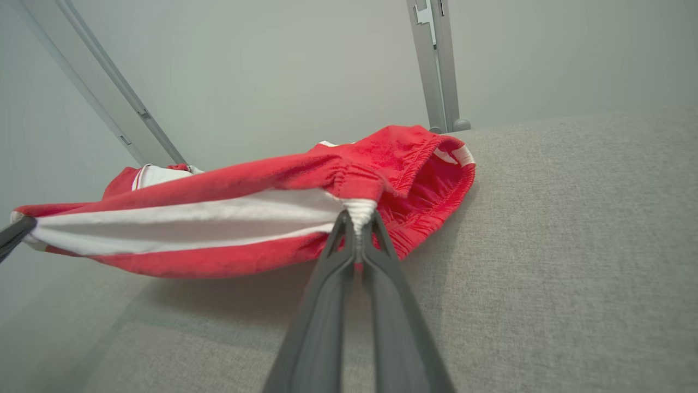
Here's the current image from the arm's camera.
Q: Distance of pixel 434,111 relative to pixel 638,136? In metres, please. Tell me briefly.
A: As the crow flies, pixel 638,136 to pixel 434,111 is 0.450 metres.
Q: Is pixel 601,294 more than 0.21 metres from where the picture was taken? Yes or no?
A: no
Q: How far away from the viewer does pixel 638,136 sit? In metres, please. Tell me briefly.
A: The range from the camera to pixel 638,136 is 0.235 metres.
Q: Is it pixel 208,195 or pixel 434,111 that's closer to the camera? Tell me briefly.
A: For pixel 208,195 versus pixel 434,111, closer to the camera is pixel 208,195.
Q: Between pixel 519,280 and pixel 139,341, which is nearer the lens? Tell me briefly.
A: In the comparison between pixel 139,341 and pixel 519,280, the closer to the camera is pixel 519,280.
Q: In this photo, does pixel 648,301 lie less than 0.096 metres from the point the shot was taken from? Yes or no?
A: no
Q: If I drew a straight line from pixel 601,294 to pixel 519,280, how long would it be? In metres, please. Tell me briefly.
A: In the real scene, pixel 601,294 and pixel 519,280 are separated by 0.040 metres, point to point.
